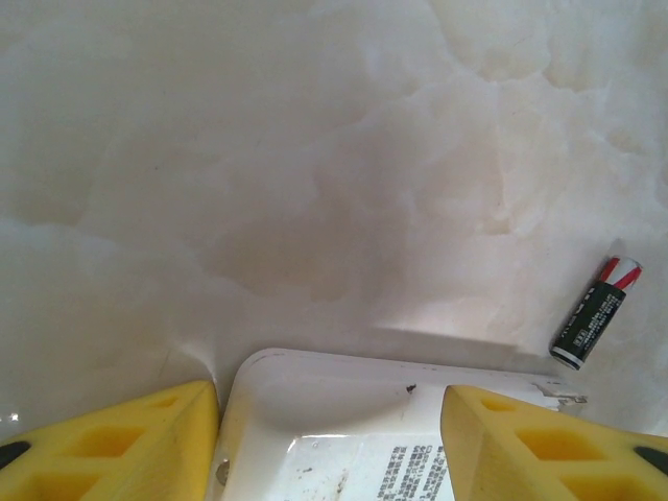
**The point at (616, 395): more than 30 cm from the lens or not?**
no

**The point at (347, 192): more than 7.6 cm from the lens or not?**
yes

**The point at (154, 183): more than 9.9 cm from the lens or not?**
no

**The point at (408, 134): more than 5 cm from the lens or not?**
yes

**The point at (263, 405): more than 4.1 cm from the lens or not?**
yes

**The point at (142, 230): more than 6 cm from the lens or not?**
yes

